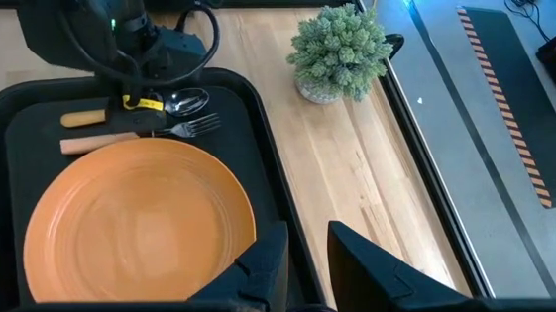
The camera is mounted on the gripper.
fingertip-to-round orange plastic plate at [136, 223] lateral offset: 19 centimetres left.
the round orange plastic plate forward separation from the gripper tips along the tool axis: 26 centimetres.
